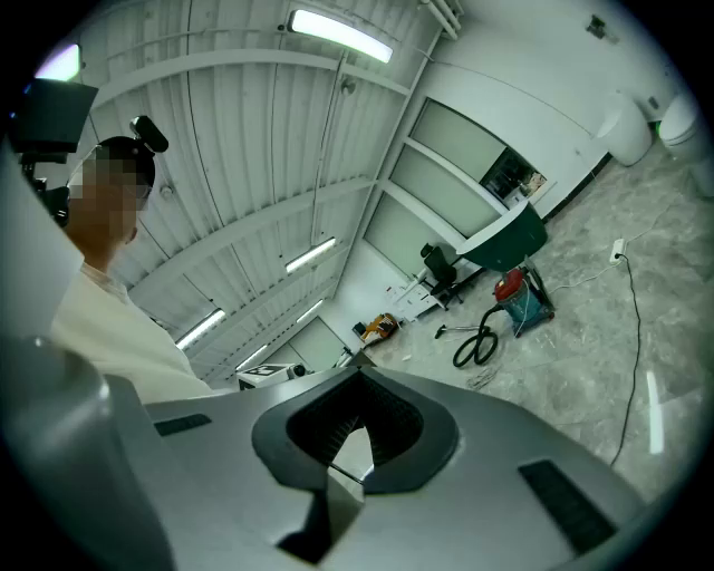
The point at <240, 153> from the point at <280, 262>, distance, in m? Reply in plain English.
Approximately 2.10 metres.

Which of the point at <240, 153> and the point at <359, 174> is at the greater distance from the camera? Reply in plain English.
It would be the point at <359, 174>.

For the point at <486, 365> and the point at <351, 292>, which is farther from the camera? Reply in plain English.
I'd go with the point at <351, 292>.

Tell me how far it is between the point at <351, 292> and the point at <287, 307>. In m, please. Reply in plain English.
That's roughly 2.36 metres.

